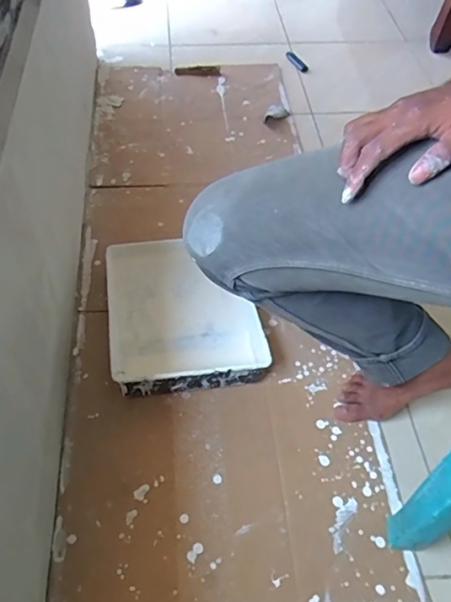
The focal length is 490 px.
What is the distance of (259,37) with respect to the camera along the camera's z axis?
1764 mm

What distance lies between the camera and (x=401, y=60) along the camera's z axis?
1.68 metres

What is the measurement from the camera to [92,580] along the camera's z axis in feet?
2.31

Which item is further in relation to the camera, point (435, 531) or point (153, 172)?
point (153, 172)

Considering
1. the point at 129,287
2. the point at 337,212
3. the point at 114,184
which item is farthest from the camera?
the point at 114,184

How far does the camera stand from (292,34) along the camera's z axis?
1.80 m

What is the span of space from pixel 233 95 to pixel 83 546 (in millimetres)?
1274

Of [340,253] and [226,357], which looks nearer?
[340,253]

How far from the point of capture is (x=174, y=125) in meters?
1.40

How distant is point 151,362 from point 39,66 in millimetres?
535

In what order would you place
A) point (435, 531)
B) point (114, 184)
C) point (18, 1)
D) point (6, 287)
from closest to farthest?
point (6, 287) → point (435, 531) → point (18, 1) → point (114, 184)

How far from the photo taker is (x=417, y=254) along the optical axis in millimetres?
499

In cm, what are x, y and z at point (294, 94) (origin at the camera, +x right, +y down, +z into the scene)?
(19.8, -60.7, 151.1)

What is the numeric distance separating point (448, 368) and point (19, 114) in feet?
2.46

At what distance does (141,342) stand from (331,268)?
484 millimetres

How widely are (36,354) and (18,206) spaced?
0.22 meters

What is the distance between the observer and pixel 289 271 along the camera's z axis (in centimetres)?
57.9

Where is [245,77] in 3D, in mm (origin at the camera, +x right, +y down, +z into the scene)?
(56, -687, 1559)

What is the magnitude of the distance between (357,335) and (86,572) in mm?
535

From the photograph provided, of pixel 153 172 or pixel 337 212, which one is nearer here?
pixel 337 212

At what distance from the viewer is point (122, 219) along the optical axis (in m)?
1.16

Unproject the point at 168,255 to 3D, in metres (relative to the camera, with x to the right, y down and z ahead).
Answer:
(-0.128, -0.097, 1.075)

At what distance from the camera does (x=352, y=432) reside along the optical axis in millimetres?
892
